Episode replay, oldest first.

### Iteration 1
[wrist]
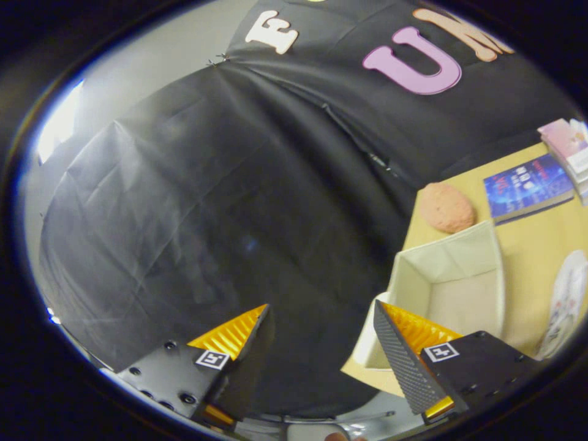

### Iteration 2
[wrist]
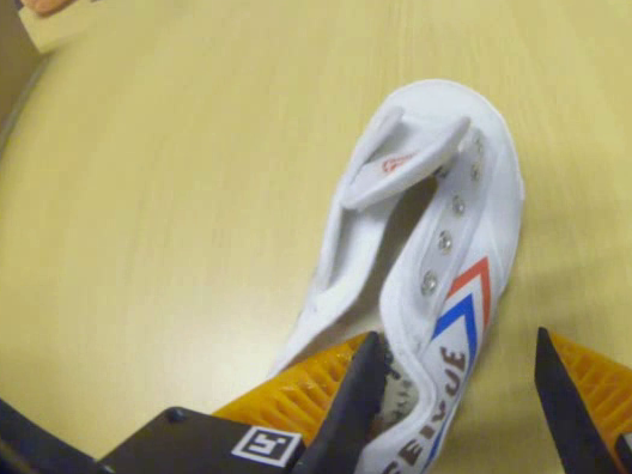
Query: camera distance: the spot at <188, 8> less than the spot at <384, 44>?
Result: No.
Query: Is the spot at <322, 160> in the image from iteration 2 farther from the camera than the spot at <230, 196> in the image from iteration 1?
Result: No.
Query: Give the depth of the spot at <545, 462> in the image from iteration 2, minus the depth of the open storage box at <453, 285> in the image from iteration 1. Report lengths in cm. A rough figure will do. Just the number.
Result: -15
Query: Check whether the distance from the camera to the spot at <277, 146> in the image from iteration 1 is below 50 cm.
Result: No.
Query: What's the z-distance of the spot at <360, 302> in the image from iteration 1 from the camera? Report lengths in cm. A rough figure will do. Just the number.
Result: 62
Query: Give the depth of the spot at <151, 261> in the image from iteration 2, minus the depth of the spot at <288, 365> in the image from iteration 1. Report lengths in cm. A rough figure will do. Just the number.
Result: -23
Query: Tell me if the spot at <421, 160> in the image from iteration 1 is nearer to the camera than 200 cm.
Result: Yes.
